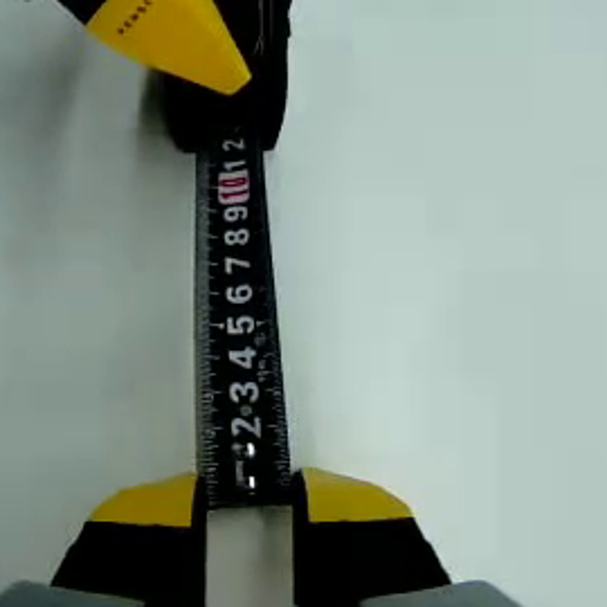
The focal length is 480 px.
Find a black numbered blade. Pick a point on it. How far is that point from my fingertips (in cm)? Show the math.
Where the fingertips would meet: at (267, 466), depth ~ 12.5 cm
Black numbered blade: at (241, 459), depth ~ 11.4 cm
Forward = object depth - fingertip depth = 11.4 - 12.5 = -1.1 cm
Right of the fingertips ~ -0.7 cm
Down from the fingertips ~ -0.8 cm
Straight-line distance = sqrt(forward**2 + right**2 + down**2) = sqrt((-1.1)**2 + (-0.7)**2 + (-0.8)**2) = 1.5 cm
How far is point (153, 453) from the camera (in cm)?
13.1
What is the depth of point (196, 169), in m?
0.167
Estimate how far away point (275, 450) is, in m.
0.115
